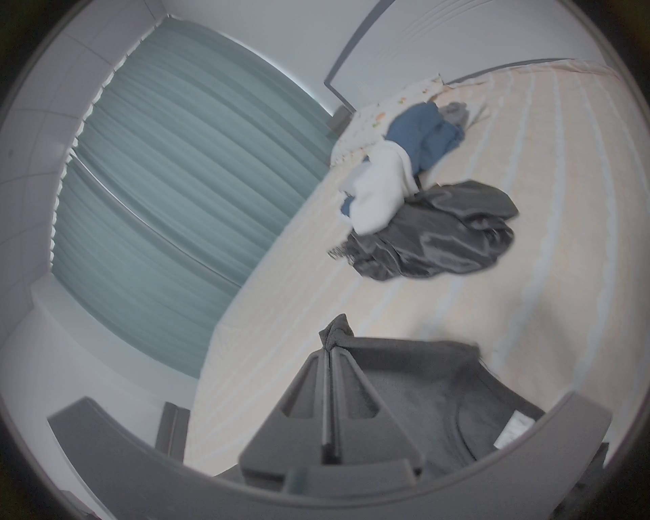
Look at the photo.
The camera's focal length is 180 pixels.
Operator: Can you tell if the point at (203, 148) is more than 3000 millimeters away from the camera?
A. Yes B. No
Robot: B. No
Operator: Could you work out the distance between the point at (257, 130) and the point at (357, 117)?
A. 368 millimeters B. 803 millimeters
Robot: B. 803 millimeters
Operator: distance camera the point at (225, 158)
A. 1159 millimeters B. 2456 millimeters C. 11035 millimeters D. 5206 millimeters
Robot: A. 1159 millimeters
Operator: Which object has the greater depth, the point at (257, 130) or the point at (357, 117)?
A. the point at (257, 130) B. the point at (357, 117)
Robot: A. the point at (257, 130)
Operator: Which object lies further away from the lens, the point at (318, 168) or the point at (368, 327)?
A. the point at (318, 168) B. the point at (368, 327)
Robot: A. the point at (318, 168)
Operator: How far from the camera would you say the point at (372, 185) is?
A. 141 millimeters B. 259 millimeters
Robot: B. 259 millimeters
